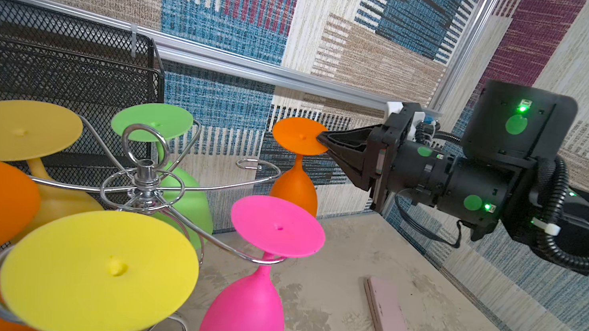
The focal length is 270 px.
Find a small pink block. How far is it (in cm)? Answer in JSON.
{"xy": [387, 315], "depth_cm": 58.6}
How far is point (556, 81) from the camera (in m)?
0.63
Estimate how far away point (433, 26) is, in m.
0.68
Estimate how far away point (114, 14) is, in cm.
37.7
